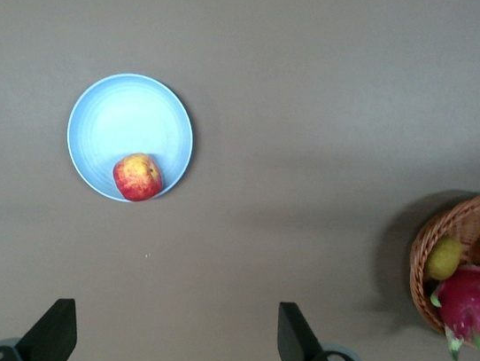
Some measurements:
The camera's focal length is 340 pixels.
Operator: Advance the TCP 70 cm along its approach direction: would it remain short of the blue plate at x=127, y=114? Write 1 for yes and 0 for no.
Robot: 0
Operator: Advance the TCP 20 cm along its approach direction: would it remain short of the apple? Write 1 for yes and 0 for no.
Robot: 1
Operator: so is the apple left of the tool tip or what
Write 1 for yes and 0 for no.
Robot: 1
Operator: Before approaching the blue plate, how far must I move horizontally and vertically to be lined up, in cm?
Robot: left 10.7 cm and up 15.1 cm
Operator: in gripper-cam coordinates, is the apple an up move or a down move?
Robot: up
